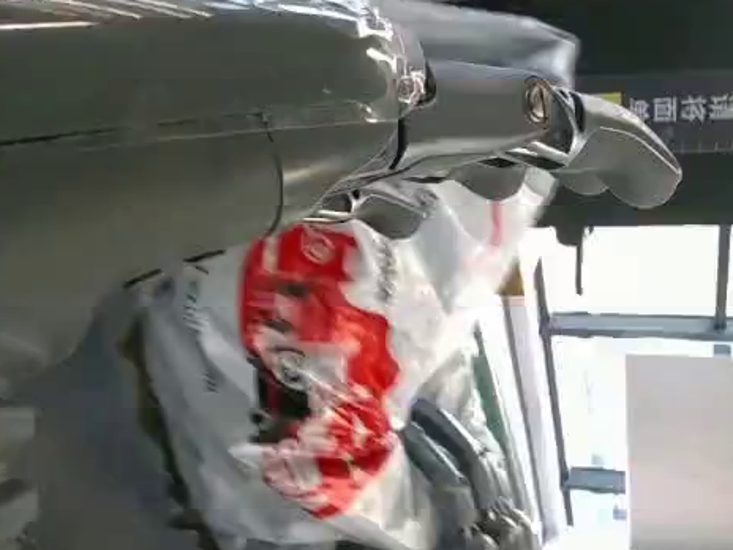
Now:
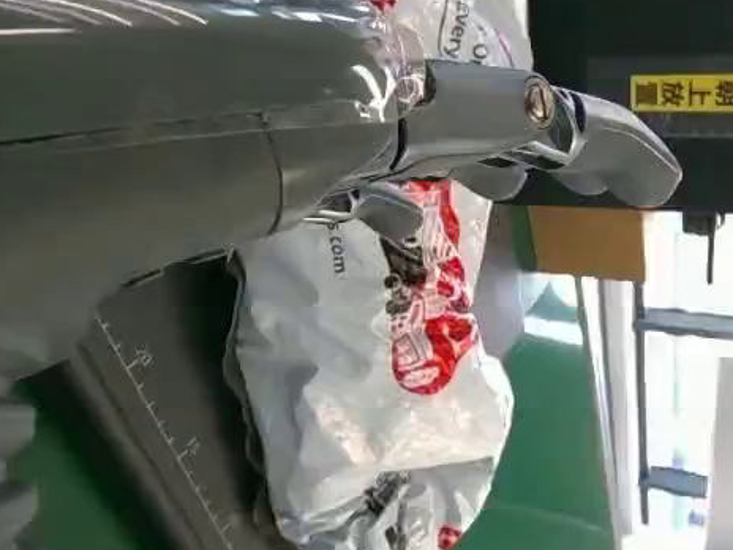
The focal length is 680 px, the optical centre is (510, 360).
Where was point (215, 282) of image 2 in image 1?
hidden
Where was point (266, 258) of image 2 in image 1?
hidden
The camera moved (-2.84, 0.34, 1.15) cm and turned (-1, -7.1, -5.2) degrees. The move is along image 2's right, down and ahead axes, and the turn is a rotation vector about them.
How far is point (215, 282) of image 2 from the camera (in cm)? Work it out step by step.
Same point in image 1: hidden, so can't triangulate
Depth by eye: about 29.9 cm
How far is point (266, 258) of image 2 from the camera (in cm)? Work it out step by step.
Same point in image 1: hidden, so can't triangulate
Depth by eye: about 27.0 cm
